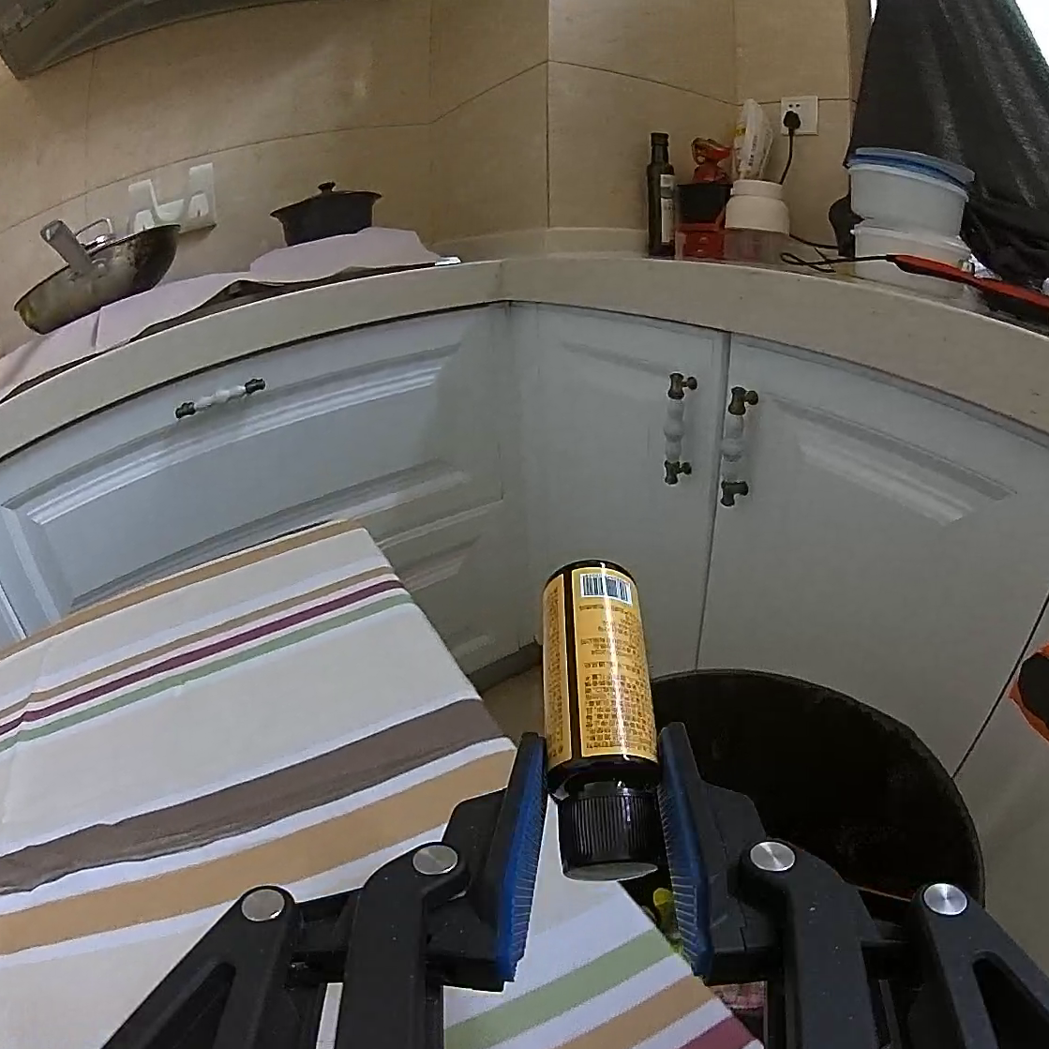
Input: quick check: the yellow label or the black trash bin closer to cam?
A) the yellow label
B) the black trash bin
Output: A
Input: Find which of the striped cloth and the beige counter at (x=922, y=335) lies farther from the camera.
A) the striped cloth
B) the beige counter
Output: B
Input: Kindly provide the distance between the beige counter and the striped cloth at (x=126, y=775).
A) 79 centimeters
B) 117 centimeters
C) 172 centimeters
D) 54 centimeters
Output: D
Input: is the yellow label thinner than 3 centimeters across
A) No
B) Yes
Output: B
